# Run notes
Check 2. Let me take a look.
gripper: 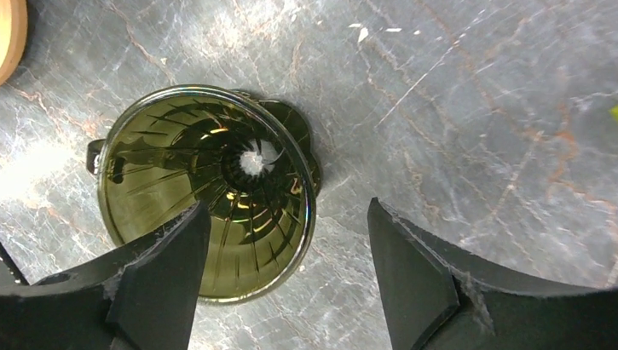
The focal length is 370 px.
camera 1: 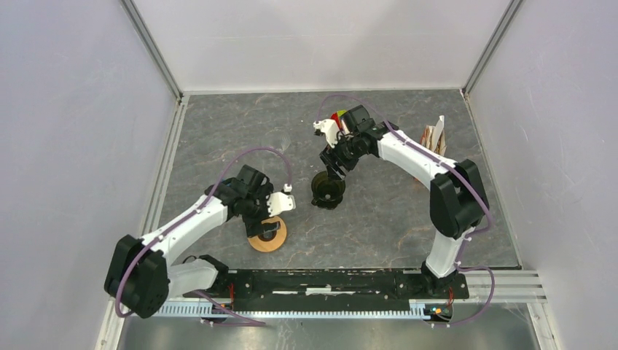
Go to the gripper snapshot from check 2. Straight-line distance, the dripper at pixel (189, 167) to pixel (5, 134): 0.170 m.
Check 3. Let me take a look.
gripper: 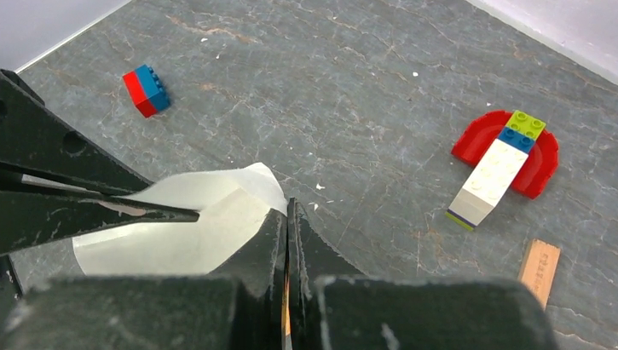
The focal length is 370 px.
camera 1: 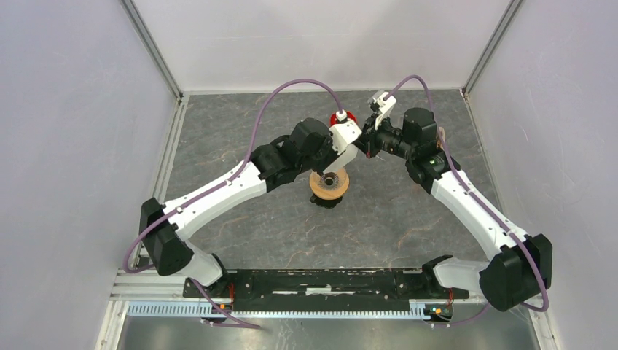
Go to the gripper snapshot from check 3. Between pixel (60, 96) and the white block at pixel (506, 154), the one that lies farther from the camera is pixel (60, 96).
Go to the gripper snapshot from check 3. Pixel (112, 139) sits 0.505 m from the camera.
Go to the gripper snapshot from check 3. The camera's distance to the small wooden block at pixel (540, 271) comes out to 0.362 m.
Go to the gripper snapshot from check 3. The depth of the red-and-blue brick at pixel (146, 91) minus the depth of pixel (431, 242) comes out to 0.096 m.
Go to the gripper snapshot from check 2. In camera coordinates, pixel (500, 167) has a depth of 0.224 m.
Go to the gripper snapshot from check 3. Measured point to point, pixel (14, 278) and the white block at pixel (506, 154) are 0.569 m apart.
